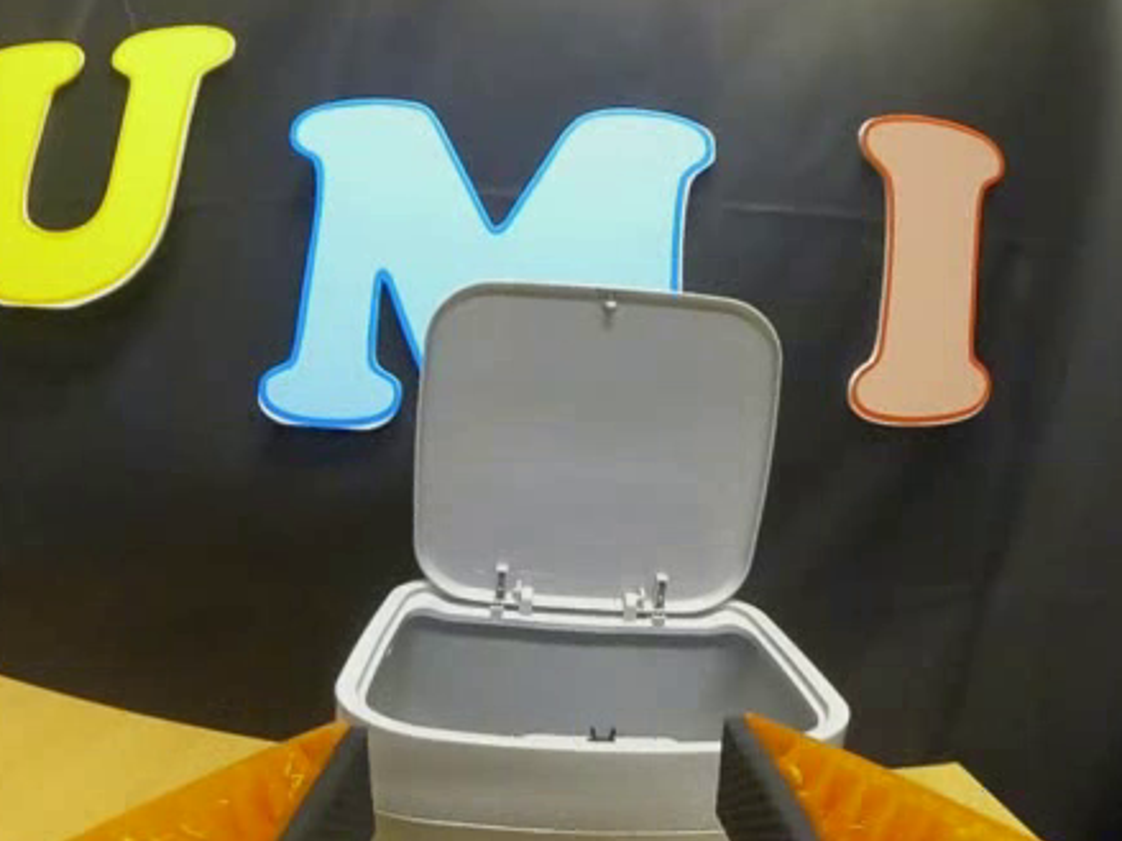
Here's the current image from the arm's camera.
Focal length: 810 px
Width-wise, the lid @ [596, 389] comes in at 7.4 in.
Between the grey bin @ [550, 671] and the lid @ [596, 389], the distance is 7.3 in.
